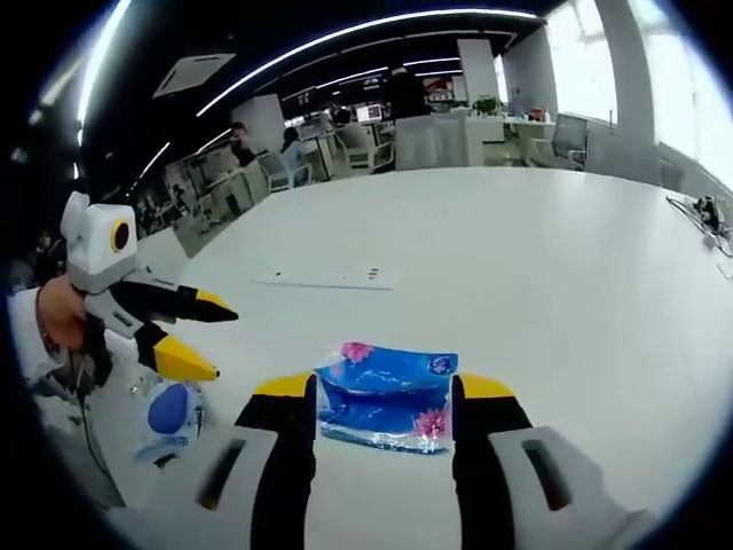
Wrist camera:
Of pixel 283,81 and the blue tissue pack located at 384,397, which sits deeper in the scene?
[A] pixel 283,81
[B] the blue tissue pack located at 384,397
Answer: A
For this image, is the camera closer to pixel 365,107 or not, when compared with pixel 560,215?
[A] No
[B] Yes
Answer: A
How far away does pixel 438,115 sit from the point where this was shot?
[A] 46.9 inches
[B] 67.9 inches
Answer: A
